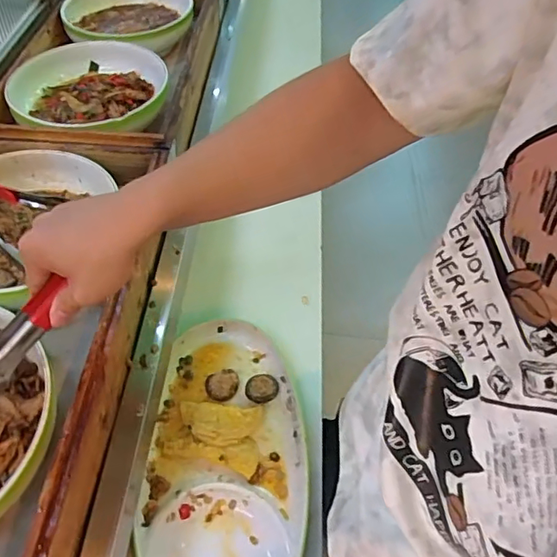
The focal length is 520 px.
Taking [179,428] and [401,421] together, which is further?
[179,428]

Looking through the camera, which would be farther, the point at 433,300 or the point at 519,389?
the point at 433,300

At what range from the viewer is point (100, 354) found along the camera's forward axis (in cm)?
47.1

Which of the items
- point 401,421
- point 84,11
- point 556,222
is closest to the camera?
point 556,222

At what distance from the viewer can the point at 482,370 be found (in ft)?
1.006

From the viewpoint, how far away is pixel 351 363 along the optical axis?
62.64 inches

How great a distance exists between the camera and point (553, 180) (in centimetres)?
24.4

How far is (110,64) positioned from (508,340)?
778 millimetres

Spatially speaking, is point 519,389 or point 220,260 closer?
point 519,389

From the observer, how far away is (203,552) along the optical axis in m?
0.550

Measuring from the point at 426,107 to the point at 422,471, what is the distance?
0.766 ft

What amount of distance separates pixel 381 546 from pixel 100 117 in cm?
66.7

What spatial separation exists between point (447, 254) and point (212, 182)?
0.539 feet

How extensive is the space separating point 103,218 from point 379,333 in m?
1.366

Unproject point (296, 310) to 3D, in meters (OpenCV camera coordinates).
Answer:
(0.020, 0.046, 0.769)

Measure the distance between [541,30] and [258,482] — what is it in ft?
1.634

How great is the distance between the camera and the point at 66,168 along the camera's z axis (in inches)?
25.92

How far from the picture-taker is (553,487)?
27.5 centimetres

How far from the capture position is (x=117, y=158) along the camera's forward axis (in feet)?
2.147

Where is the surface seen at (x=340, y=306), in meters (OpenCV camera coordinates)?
(0.181, 0.087, 1.697)

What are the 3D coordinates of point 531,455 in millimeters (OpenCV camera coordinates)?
(124, 89, 286)

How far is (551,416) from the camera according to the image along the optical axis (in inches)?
10.76

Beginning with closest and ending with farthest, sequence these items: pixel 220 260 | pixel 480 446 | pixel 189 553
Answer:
pixel 480 446 < pixel 189 553 < pixel 220 260
